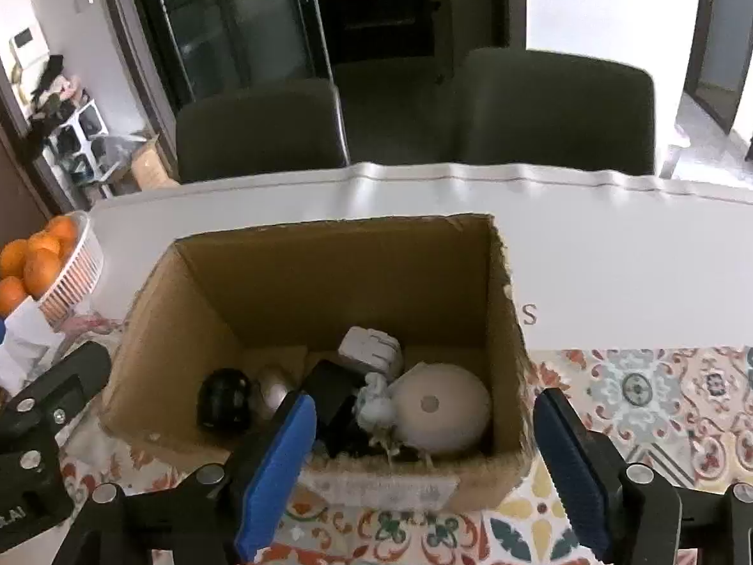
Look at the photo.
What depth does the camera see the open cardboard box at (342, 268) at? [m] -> 0.268 m
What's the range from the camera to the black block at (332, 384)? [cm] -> 30.2 cm
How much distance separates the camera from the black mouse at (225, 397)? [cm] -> 27.4 cm
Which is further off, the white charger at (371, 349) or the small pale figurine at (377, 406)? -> the white charger
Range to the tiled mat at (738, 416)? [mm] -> 273 mm
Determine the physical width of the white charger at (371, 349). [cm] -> 3.5 cm
